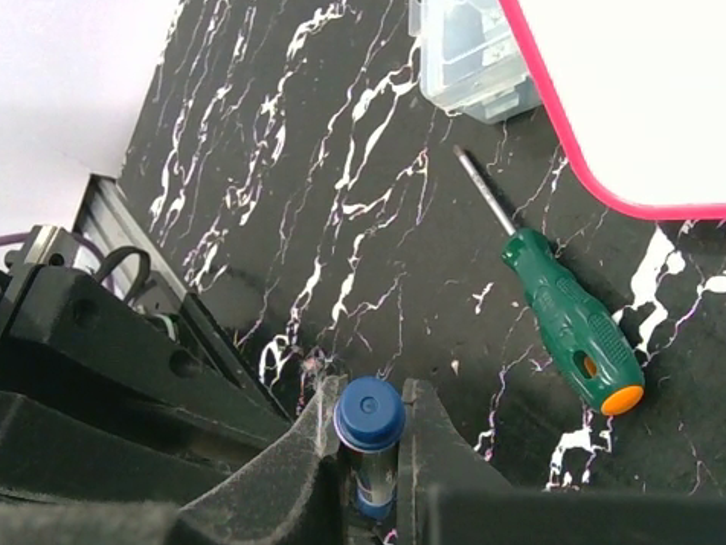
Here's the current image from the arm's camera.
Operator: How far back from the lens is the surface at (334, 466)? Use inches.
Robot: 3.6
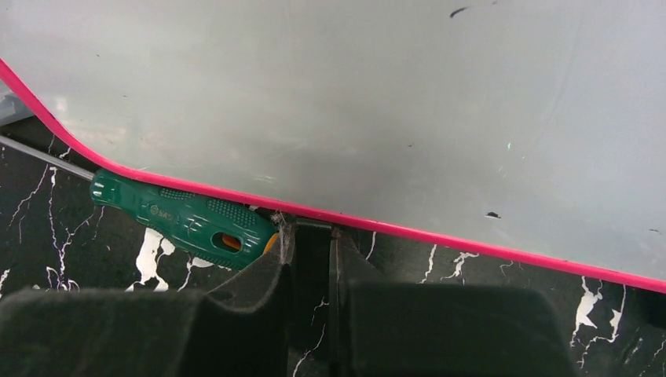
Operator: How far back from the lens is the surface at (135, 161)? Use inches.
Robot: 5.2
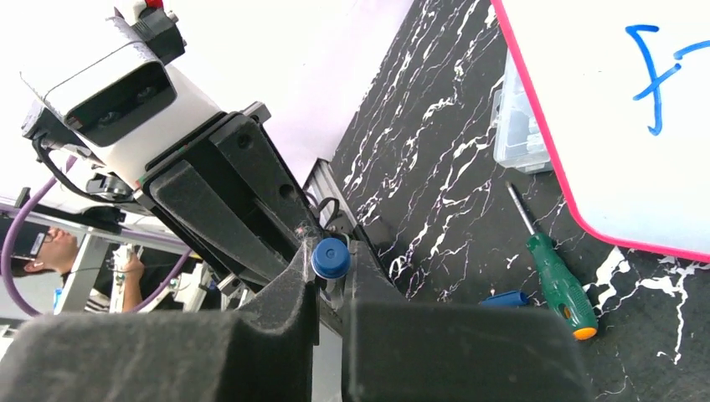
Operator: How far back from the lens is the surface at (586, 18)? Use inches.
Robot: 6.8
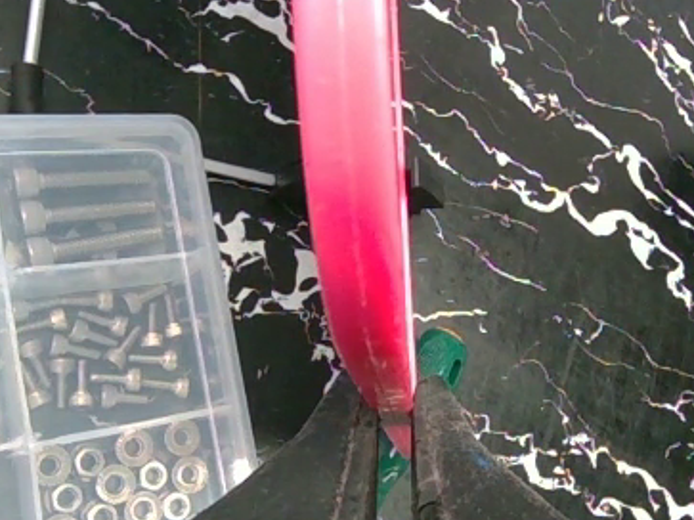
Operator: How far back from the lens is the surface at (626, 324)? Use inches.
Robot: 16.5
